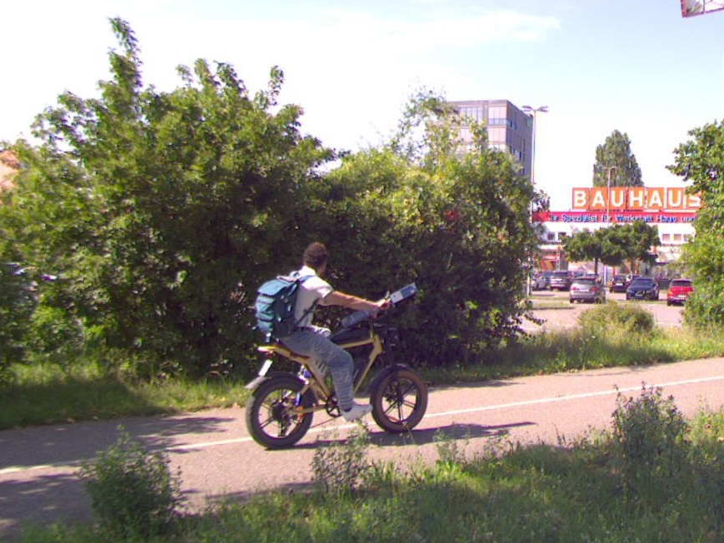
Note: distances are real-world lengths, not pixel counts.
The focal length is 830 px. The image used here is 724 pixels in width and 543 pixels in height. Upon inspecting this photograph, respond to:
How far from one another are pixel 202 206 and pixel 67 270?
5.82 ft

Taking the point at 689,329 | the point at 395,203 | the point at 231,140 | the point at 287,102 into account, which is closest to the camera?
the point at 231,140

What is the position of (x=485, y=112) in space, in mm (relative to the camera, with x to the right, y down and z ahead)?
(1919, -2357, 12658)

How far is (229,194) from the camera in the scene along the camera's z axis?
1028 centimetres

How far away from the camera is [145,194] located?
31.9ft

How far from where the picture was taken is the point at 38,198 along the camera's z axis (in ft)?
35.1

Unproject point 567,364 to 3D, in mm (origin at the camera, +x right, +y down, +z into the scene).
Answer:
(3049, 1330, 11933)

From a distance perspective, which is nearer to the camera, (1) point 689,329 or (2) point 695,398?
(2) point 695,398

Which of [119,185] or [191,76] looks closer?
[119,185]

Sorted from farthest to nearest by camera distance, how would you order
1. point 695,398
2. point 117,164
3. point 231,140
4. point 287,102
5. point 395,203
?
1. point 395,203
2. point 287,102
3. point 231,140
4. point 117,164
5. point 695,398

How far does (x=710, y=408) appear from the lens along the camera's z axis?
8216 millimetres

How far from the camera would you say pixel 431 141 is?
1252 centimetres

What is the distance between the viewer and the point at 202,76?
10.9 meters

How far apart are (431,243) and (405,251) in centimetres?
76

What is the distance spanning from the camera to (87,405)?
8.88 meters

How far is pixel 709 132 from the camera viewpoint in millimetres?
20699

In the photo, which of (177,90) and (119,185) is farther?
(177,90)

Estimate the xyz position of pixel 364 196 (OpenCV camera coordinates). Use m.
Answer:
(0.07, -1.00, 11.72)

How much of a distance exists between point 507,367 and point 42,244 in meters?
6.09

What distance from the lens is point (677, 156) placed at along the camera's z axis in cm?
2046

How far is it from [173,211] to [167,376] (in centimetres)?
179

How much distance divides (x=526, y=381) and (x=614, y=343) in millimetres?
4128

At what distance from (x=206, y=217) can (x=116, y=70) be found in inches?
77.0
